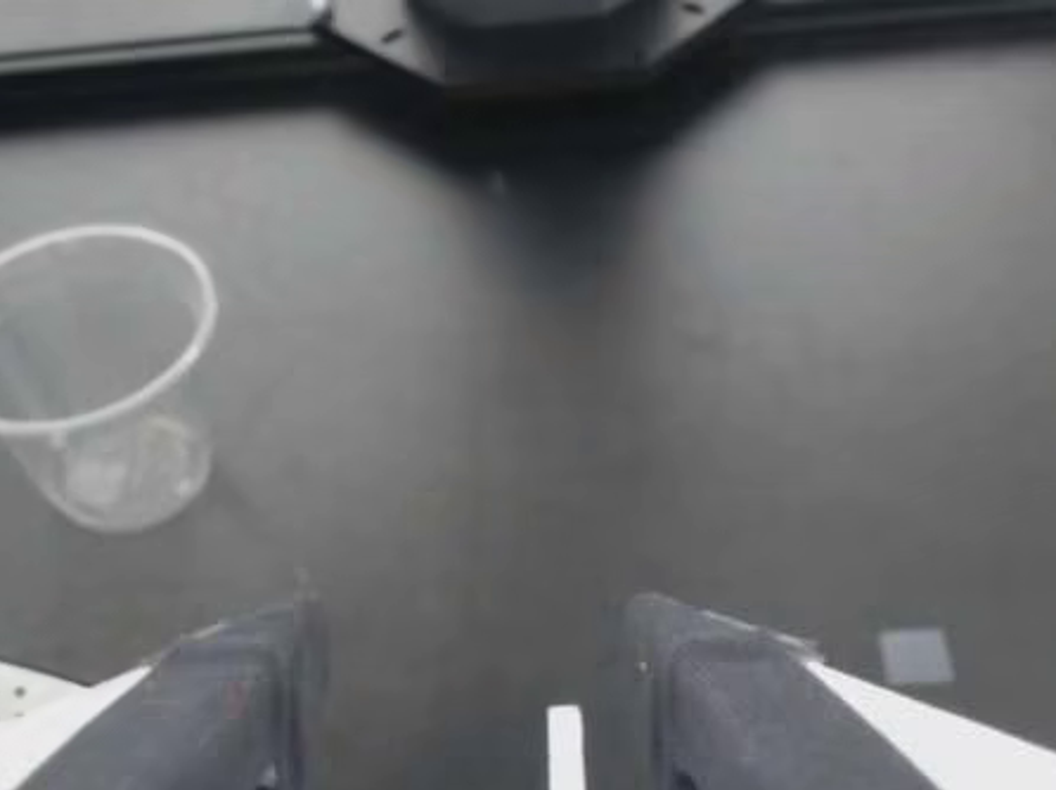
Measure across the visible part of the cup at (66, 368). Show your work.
True size ≈ 9.1 cm
Edge pixels: (60, 510), (73, 229)
Size in pixels = √((73 - 60)² + (510 - 229)²) = 281 px
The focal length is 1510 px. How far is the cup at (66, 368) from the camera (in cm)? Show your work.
Depth = focal length · true size / size in pixels = 1510 · 9.1 / 281 = 48.9 cm
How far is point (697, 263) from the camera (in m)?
0.548
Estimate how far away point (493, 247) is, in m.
0.562
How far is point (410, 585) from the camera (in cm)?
47.2
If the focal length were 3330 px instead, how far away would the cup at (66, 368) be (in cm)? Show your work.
Depth = focal length · true size / size in pixels = 3330 · 9.1 / 281 = 107.8 cm
